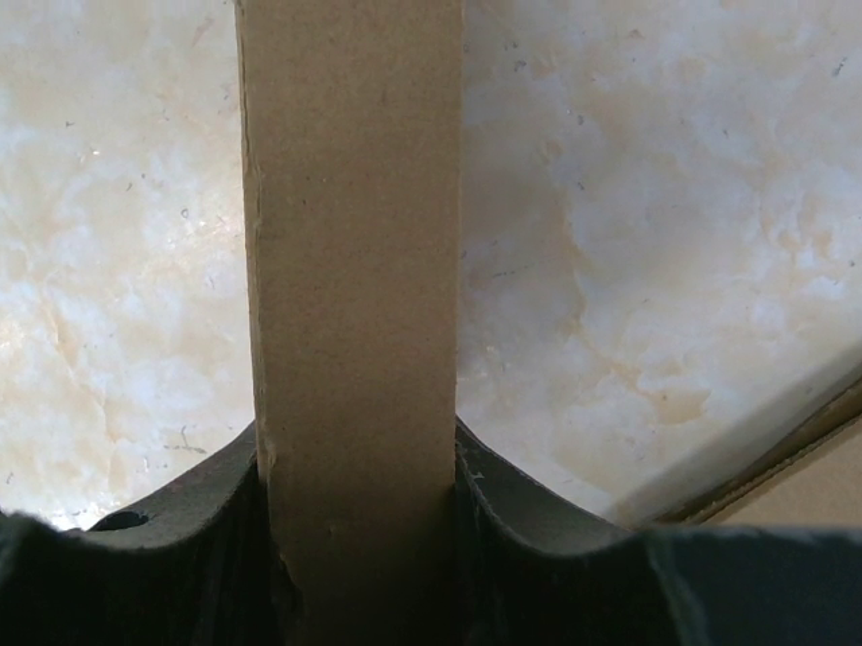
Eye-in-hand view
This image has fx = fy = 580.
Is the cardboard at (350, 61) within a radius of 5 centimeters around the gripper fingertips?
no

